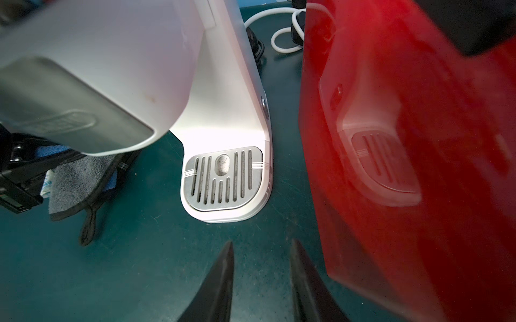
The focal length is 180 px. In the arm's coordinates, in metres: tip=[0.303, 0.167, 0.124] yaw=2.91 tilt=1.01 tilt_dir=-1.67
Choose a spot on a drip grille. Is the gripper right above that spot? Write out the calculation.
Drip grille: at (222, 178)
Going straight down, the gripper lands at: (280, 266)
Gap right in the image ≈ -0.063 m
Gap up in the image ≈ 0.087 m
Image right, in the arm's axes = (cos(yaw), sin(yaw)) = (cos(2.91), sin(2.91)) = (-0.973, 0.230)
Image up, in the arm's axes = (-sin(yaw), cos(yaw)) = (-0.230, -0.973)
Move = gap right × image right + gap up × image up = -0.063 × (-0.973, 0.230) + 0.087 × (-0.230, -0.973) = (0.041, -0.099) m
Target = tip + move = (0.303, 0.167) + (0.041, -0.099) = (0.344, 0.068) m
Length of the move = √(0.041² + (-0.099)²) = 0.107 m
Lined up (within 0.02 m)? 0.107 ≥ 0.02, so no
